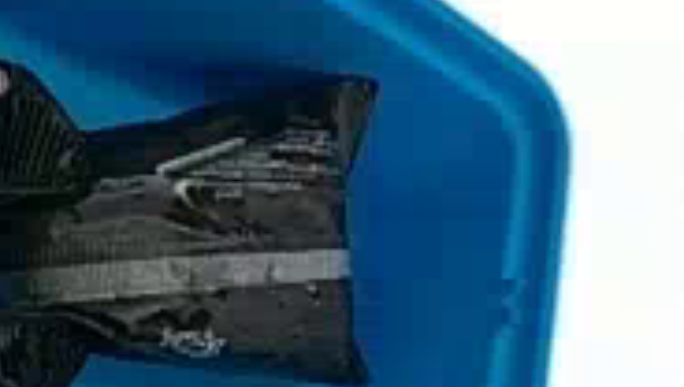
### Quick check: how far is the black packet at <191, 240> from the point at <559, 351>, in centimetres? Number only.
20.4

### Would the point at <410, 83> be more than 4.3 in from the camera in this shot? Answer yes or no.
Yes

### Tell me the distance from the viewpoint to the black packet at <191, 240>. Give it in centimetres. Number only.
19.0

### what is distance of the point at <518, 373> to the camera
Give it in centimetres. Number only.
22.3

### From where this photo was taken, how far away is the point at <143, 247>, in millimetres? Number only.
187

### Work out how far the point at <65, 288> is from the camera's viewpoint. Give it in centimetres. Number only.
18.2

